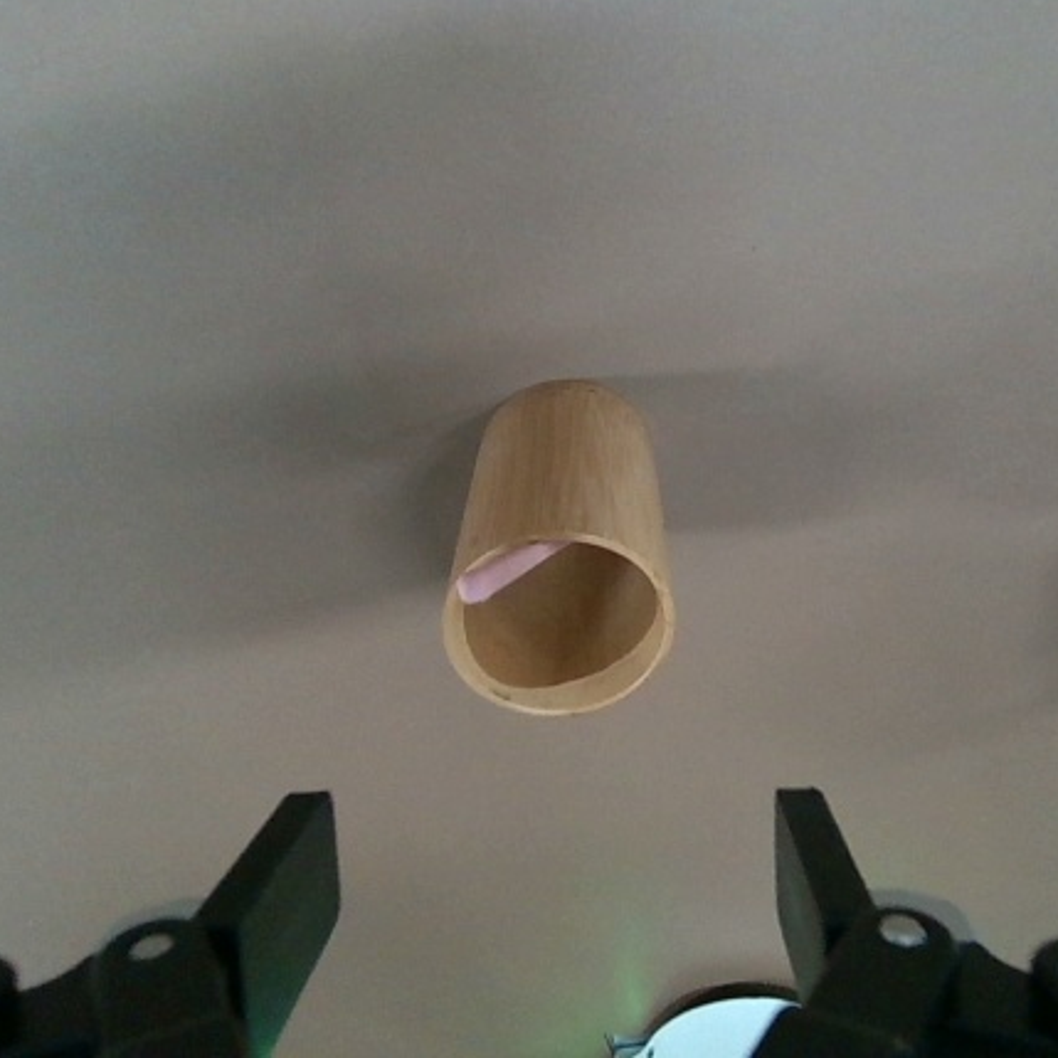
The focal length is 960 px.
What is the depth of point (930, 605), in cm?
48.7
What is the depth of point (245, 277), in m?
0.40
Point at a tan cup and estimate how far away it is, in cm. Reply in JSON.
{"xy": [573, 632], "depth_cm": 40.0}
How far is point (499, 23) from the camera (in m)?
0.35
